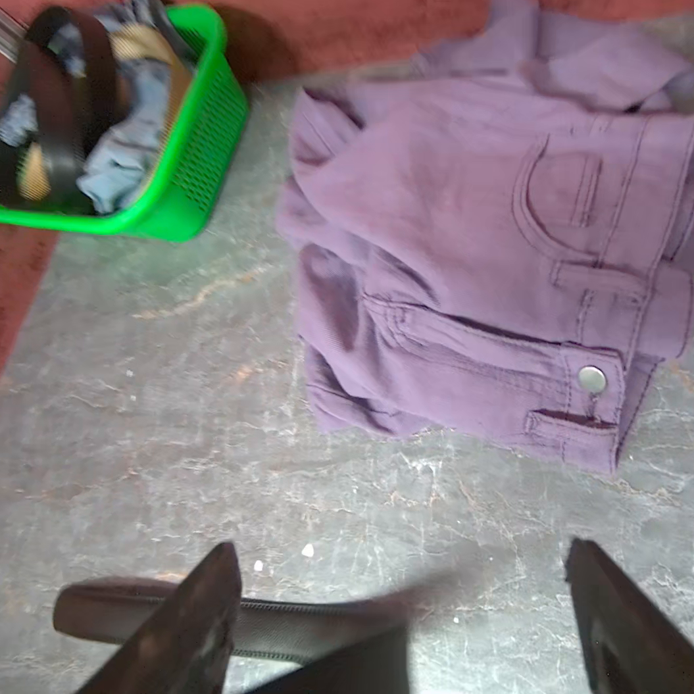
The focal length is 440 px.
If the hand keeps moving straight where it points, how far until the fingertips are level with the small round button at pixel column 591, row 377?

18.0 cm.

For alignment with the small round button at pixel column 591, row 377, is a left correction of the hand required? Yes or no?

No.

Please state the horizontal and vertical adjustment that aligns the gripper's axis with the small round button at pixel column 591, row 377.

12.1 cm to the right / 7.0 cm down.

